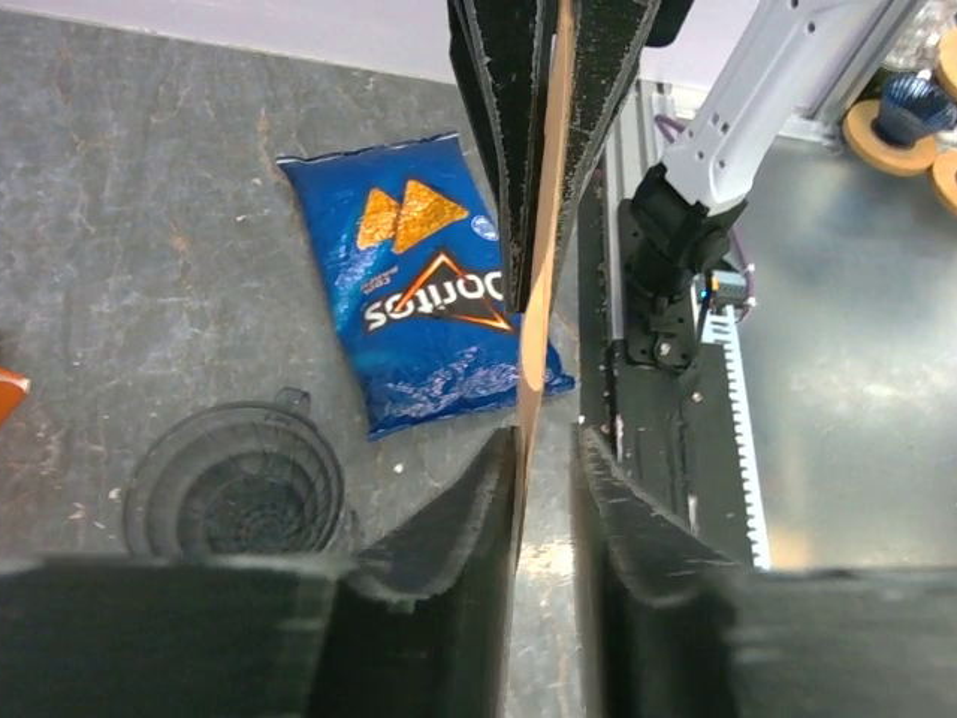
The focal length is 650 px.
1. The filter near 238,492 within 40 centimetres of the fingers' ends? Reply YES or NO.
YES.
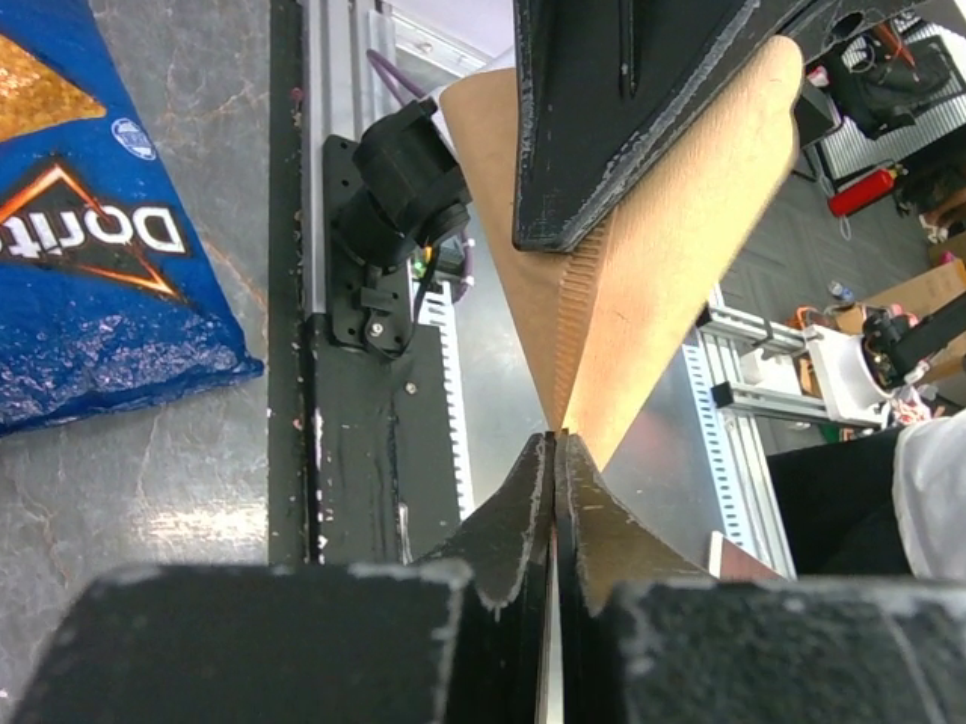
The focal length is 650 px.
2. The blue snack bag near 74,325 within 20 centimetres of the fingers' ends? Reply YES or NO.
NO.
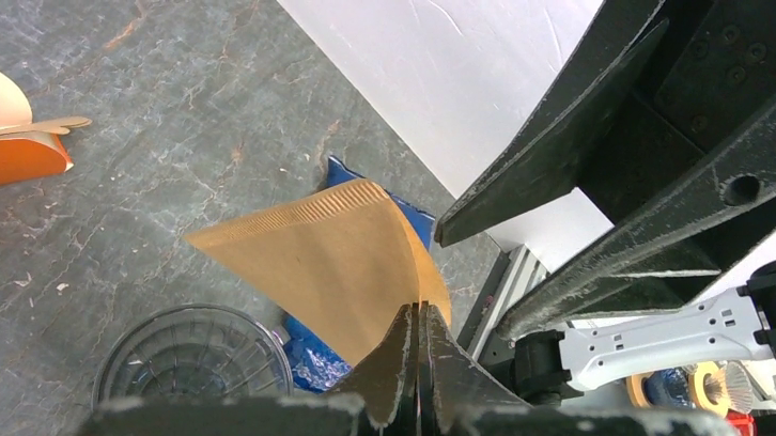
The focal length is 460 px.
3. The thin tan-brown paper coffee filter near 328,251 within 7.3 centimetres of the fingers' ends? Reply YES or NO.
YES.
